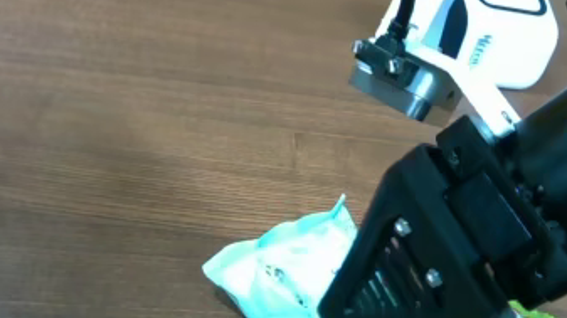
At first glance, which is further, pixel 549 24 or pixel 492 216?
pixel 549 24

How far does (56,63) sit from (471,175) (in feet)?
1.030

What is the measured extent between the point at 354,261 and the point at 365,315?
22 millimetres

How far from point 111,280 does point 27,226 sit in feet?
0.180

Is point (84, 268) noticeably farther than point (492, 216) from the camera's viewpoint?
Yes

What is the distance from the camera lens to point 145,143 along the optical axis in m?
0.345

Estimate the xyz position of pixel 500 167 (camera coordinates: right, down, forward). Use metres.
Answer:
(0.069, 0.003, 0.173)

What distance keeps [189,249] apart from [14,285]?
3.34 inches

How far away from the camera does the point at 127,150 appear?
13.21 inches

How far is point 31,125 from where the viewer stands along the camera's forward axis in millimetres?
335

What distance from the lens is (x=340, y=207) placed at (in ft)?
0.906

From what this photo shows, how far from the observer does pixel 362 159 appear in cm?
37.9

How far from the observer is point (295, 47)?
1.558ft

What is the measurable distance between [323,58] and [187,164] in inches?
7.35

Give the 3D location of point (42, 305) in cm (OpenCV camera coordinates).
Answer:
(-11.1, 6.7, 24.7)

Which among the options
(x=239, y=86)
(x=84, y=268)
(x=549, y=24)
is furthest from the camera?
(x=549, y=24)

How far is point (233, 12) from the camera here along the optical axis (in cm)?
49.8

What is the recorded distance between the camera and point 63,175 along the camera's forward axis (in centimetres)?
30.9

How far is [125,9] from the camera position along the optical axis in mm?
463

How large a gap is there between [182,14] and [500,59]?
0.910 ft

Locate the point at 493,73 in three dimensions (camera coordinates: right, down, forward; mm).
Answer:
(185, -75, 482)

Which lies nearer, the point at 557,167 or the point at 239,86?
the point at 557,167

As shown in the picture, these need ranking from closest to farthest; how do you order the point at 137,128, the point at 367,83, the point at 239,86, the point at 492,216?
the point at 492,216
the point at 367,83
the point at 137,128
the point at 239,86
